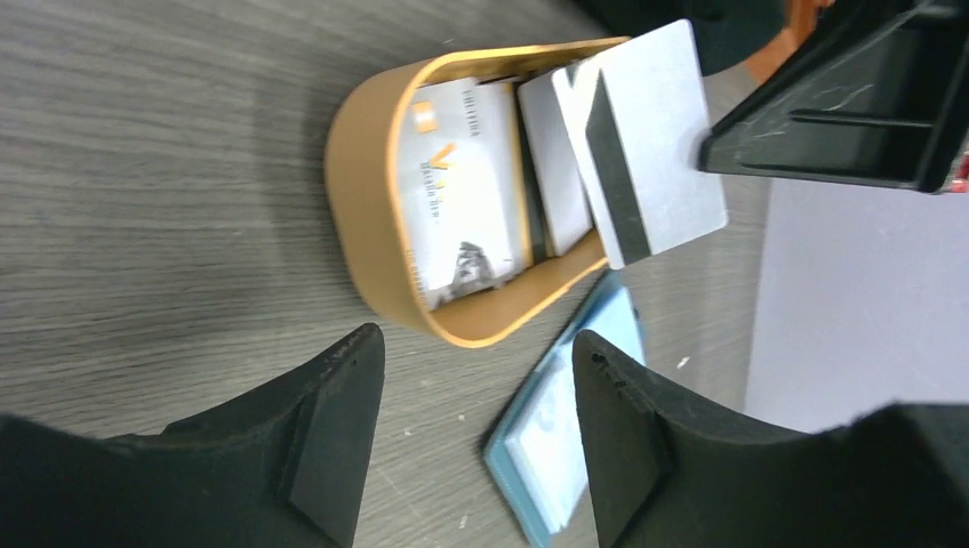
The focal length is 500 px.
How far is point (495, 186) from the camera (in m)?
0.214
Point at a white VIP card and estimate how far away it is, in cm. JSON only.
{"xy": [627, 91], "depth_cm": 18.4}
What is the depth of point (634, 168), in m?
0.194
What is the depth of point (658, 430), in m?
0.076
